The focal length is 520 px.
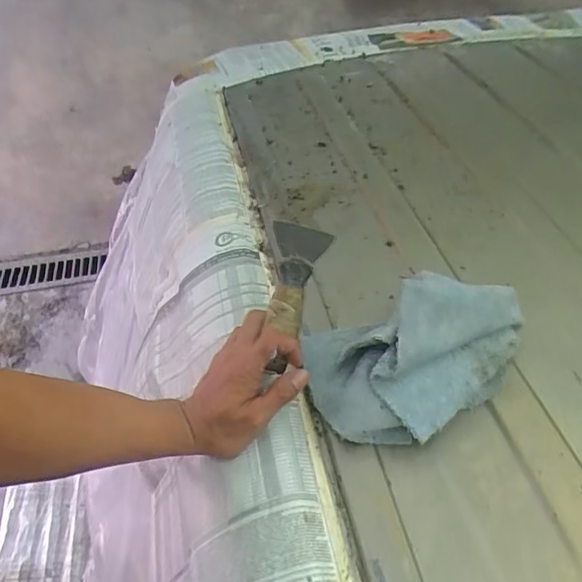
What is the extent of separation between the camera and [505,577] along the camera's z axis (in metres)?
0.38

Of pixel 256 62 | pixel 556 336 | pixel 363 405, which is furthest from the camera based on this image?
pixel 256 62

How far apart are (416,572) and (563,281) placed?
0.36 m

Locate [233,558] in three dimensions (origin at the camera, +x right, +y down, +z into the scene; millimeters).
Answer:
(-47, 220, 424)

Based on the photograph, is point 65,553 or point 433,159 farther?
point 65,553

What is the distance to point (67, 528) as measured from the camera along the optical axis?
50.70 inches

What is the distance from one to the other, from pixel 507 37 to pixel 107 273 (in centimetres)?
111.1

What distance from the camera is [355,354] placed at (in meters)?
0.49

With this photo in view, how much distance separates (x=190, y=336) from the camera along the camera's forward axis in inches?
23.60

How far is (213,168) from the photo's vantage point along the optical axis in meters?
0.80

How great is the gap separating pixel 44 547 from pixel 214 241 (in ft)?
3.43

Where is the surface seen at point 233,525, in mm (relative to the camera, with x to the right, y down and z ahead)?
(-49, 198, 434)

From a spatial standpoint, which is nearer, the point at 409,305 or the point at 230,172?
the point at 409,305

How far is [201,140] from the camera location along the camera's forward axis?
88.1 cm

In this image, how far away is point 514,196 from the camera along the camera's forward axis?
0.69m

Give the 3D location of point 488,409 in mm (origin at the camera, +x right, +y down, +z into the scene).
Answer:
(181, 109, 475)

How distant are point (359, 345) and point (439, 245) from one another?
229 millimetres

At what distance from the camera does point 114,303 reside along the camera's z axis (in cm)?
113.5

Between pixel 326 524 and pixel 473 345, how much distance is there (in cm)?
20.2

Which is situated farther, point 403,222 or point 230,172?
point 230,172

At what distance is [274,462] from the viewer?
1.492 feet

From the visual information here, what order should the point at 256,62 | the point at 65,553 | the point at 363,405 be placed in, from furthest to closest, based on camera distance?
1. the point at 65,553
2. the point at 256,62
3. the point at 363,405

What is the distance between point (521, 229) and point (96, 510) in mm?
862
